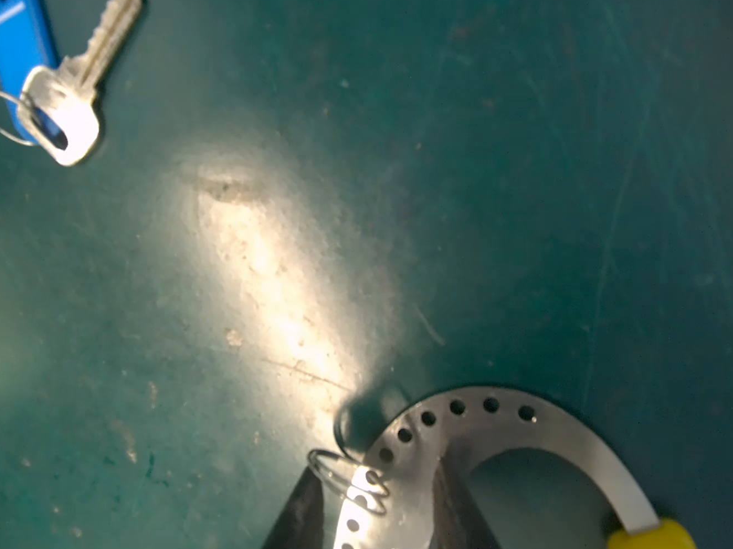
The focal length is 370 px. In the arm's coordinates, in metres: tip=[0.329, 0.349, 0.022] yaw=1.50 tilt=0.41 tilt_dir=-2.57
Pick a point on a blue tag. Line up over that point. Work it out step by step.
Blue tag: at (9, 0)
Where the gripper would land: (376, 471)
Error right in the image ~ -0.115 m
Error up in the image ~ 0.122 m
Image right, in the arm's axes = (cos(yaw), sin(yaw)) = (cos(1.50), sin(1.50)) = (0.071, 0.997)
Image up, in the arm's axes = (-sin(yaw), cos(yaw)) = (-0.997, 0.071)
Move = error right * image right + error up * image up = -0.115 * (0.071, 0.997) + 0.122 * (-0.997, 0.071) = (-0.130, -0.106) m
Goal = tip + move = (0.329, 0.349) + (-0.130, -0.106) = (0.199, 0.243) m
Length of the move = sqrt((-0.130)**2 + (-0.106)**2) = 0.168 m
Lined up to begin with (within 0.02 m)? 0.168 >= 0.02, so no
